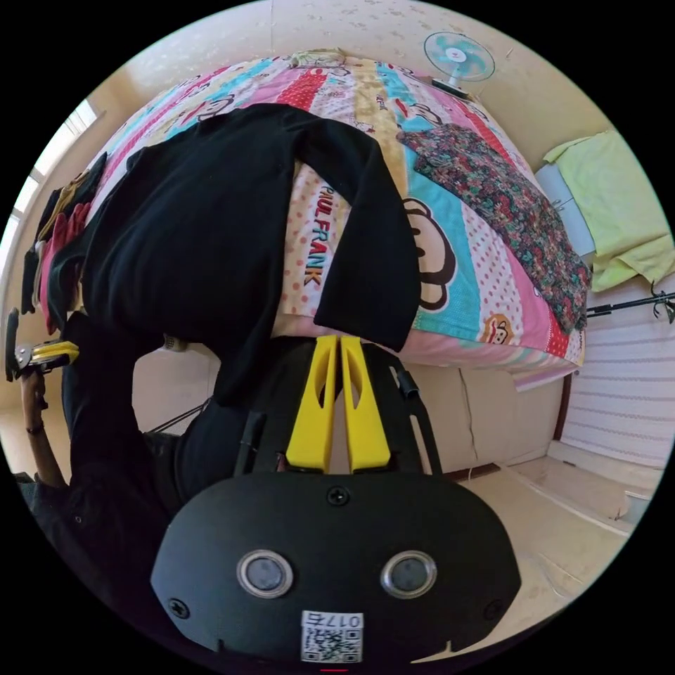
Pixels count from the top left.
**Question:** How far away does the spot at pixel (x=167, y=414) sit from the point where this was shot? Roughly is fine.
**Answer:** 0.77 metres

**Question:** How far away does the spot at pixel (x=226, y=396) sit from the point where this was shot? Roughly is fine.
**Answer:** 0.22 metres

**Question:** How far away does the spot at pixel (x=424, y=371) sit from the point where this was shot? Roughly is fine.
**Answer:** 0.93 metres

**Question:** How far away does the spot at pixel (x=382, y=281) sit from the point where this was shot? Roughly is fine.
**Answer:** 0.24 metres

